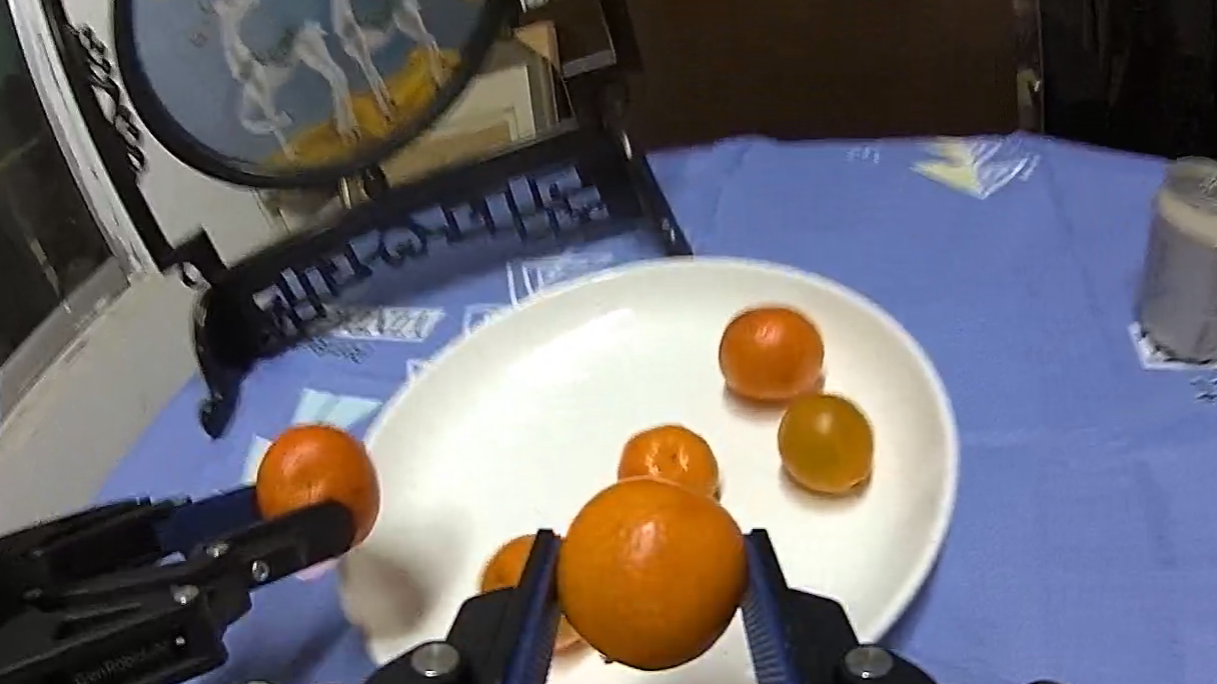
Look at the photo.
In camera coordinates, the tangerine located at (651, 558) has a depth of 10.5 centimeters.
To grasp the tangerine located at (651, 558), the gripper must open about 3.4 centimeters.
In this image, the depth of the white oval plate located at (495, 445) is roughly 29.8 centimeters.
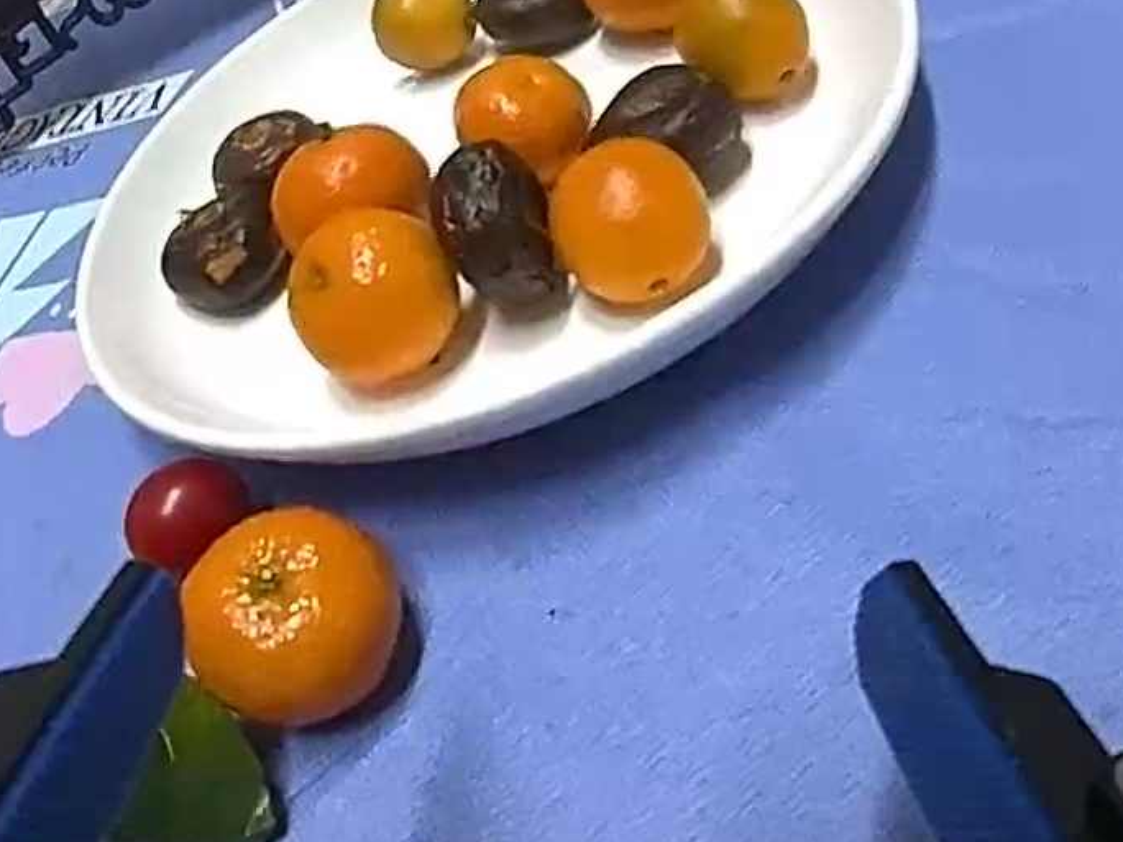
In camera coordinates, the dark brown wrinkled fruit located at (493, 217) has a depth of 22.3 centimeters.
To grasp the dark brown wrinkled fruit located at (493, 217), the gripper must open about 2.5 centimeters.
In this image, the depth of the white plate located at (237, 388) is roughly 26.3 centimeters.
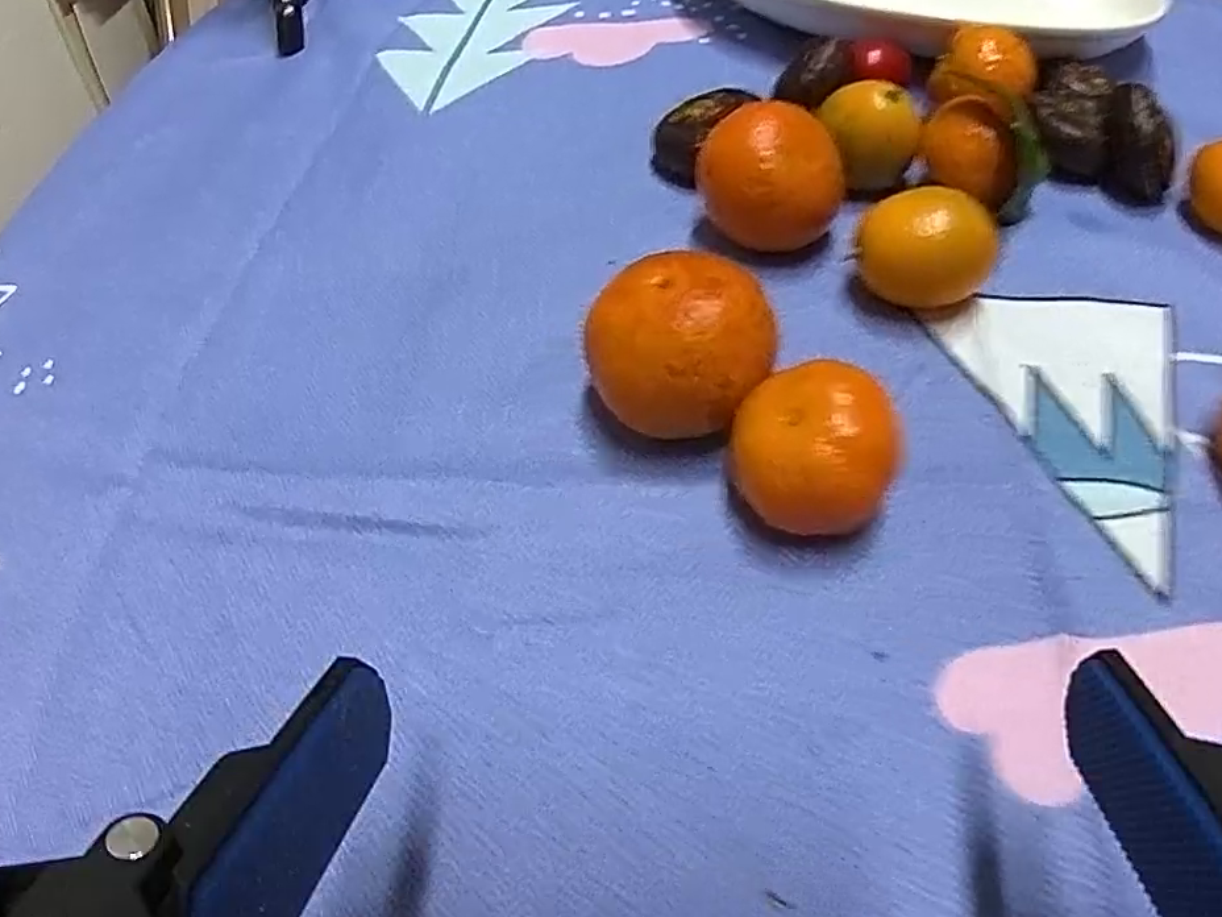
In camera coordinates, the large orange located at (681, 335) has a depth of 17.6 centimeters.
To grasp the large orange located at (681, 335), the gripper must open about 4.4 centimeters.
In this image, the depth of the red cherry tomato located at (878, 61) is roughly 28.3 centimeters.
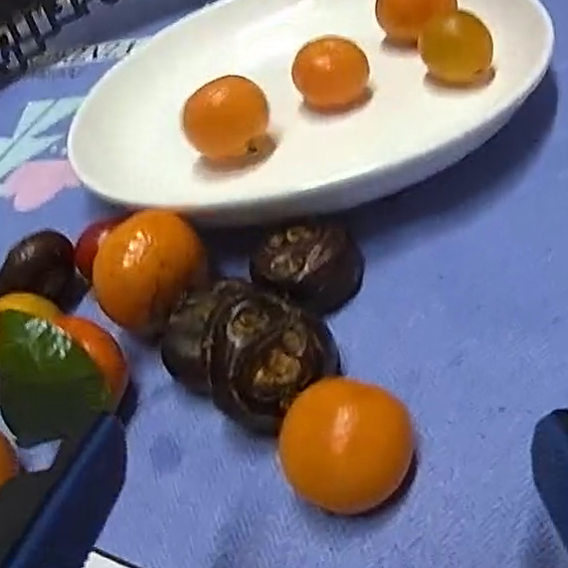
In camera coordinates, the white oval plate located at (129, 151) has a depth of 31.3 centimeters.
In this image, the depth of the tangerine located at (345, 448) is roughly 14.7 centimeters.
